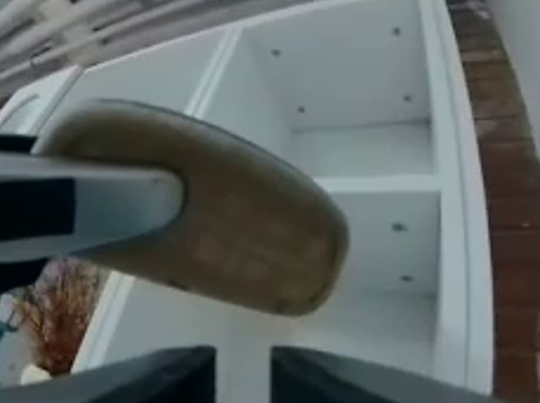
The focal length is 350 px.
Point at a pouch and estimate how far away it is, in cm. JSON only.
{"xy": [215, 203], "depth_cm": 14.3}
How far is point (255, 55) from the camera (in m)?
0.556
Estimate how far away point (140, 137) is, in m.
0.137
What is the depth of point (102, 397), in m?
0.066
